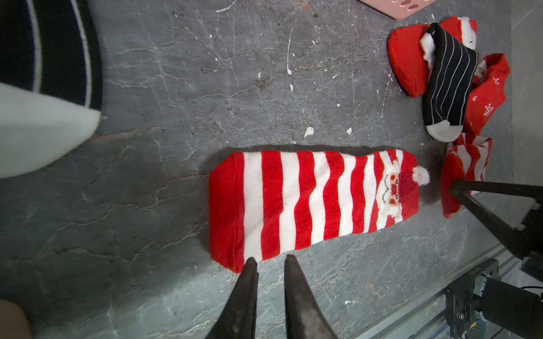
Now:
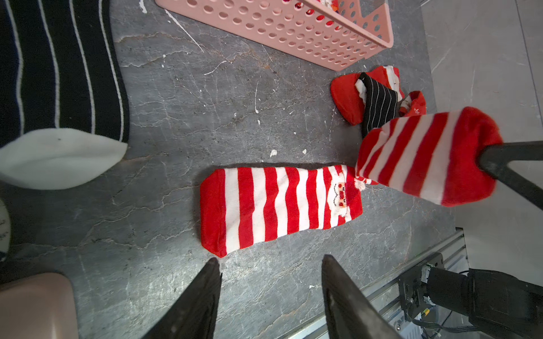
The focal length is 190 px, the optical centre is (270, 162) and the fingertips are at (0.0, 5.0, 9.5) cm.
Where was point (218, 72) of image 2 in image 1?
[237, 10]
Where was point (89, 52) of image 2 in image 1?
out of view
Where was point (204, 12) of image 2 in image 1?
out of view
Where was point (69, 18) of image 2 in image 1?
out of view
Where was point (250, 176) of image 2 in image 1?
[279, 164]
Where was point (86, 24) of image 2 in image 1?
out of view
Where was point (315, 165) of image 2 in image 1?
[361, 150]
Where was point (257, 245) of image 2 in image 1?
[284, 254]
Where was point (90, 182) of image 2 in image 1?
[46, 167]
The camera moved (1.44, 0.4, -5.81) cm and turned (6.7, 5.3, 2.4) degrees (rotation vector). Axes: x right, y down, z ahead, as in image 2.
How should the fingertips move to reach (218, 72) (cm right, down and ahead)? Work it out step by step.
Match in image 1: (237, 10)
Lens distortion: small
With the camera's turn undone = (237, 10) rotated by (-6.7, -5.3, -2.4) degrees = (216, 43)
Disparity in y = 43 − 72 = -29 px
Pixels from centre = 43 − 162 = -119 px
Depth = (focal length × move down − pixels from centre × move ahead) ÷ disparity = (190 × 0.4 − (-119) × (-5.81)) ÷ (-29) = (76 − 691.39) ÷ (-29) = -615.39 ÷ (-29) = 21.2 cm
Right of the camera ≈ -5.8 cm
Down from the camera ≈ -9.3 cm
From the fingertips = (right, down, depth) − fingertips = (-5.8, -9.3, 21.2) − (0.0, 5.0, 9.5) = (-5.8, -14.3, 11.7) cm
Would closing now pinch that exact spot? no
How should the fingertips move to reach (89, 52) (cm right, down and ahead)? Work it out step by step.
Match in image 1: out of view, so can't triangulate
Depth ≈ 14.4 cm
Right of the camera ≈ -13.8 cm
Down from the camera ≈ -7.8 cm
From the fingertips = (right, down, depth) − fingertips = (-13.8, -7.8, 14.4) − (0.0, 5.0, 9.5) = (-13.8, -12.8, 4.9) cm
Would closing now pinch that exact spot? no
